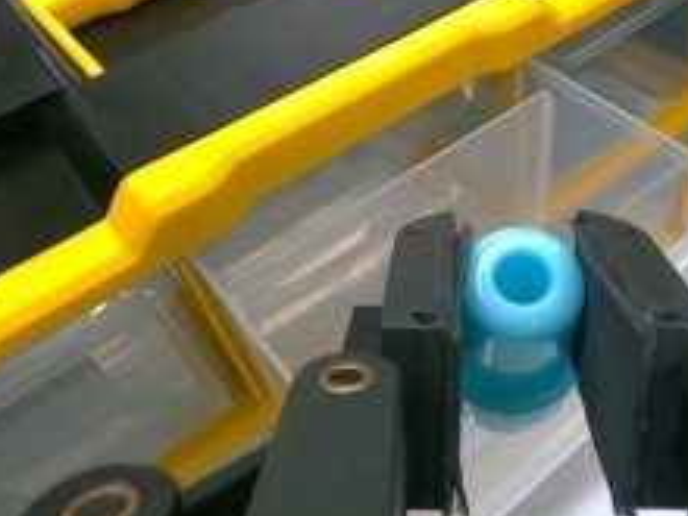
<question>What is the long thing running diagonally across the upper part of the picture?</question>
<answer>It's a yellow plastic bar or rim.</answer>
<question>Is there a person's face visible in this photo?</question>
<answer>No, there isn't.</answer>
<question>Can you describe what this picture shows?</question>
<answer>A black robotic gripper holds a small, shiny blue object with a hole in its top, above clear plastic bins and a black and yellow plastic frame.</answer>
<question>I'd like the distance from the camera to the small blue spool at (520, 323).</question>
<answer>Its depth is about 0.089 meters.</answer>
